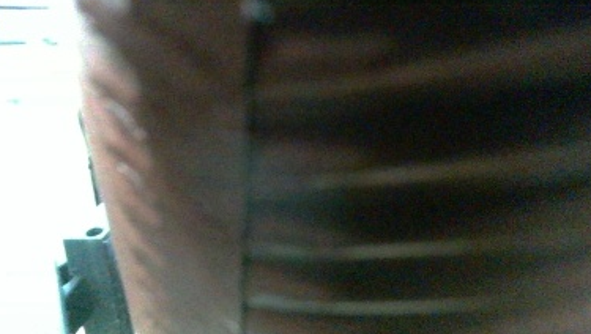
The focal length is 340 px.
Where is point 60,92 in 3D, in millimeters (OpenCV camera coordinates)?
(-878, -280, 1249)

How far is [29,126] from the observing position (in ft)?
3.96

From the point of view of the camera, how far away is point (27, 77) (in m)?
1.20

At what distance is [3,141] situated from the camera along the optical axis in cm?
116.1

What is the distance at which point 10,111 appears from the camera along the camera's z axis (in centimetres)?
117.2

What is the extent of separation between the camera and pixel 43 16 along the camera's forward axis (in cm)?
143.5

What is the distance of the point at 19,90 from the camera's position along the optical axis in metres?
1.19

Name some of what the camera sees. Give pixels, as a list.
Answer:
- cup (396,164)

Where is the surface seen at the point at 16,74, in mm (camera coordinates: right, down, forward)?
(-987, -326, 1176)

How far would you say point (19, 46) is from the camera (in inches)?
46.21

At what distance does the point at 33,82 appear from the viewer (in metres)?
1.21
